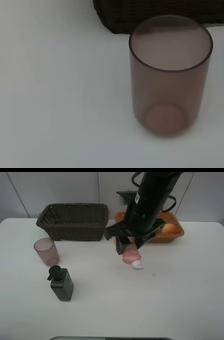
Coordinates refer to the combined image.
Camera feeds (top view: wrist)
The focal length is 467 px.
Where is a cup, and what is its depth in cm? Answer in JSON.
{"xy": [169, 72], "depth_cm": 35.0}
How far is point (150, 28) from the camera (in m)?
0.39
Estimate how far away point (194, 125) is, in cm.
44.1
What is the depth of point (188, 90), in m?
0.38
